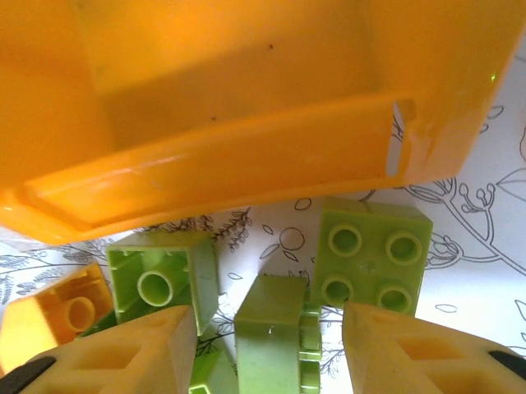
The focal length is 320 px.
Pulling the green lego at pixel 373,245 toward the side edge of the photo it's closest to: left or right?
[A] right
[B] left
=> [A]
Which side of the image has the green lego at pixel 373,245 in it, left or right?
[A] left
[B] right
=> [B]
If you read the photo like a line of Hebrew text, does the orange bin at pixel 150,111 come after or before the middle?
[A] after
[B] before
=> [A]
